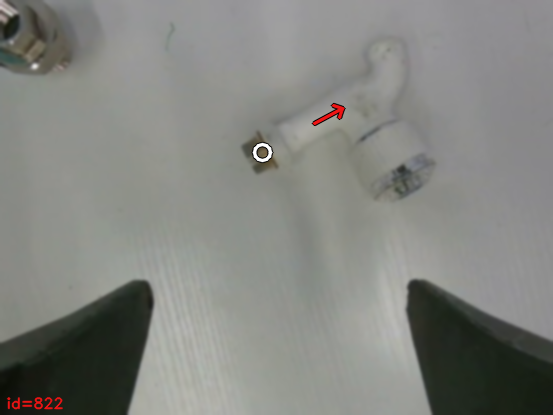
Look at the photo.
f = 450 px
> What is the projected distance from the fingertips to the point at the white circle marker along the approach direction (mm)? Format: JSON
{"result_mm": 114}
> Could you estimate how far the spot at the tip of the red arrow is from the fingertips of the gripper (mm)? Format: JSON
{"result_mm": 136}
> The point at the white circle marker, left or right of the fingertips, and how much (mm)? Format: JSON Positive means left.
{"left_mm": 9}
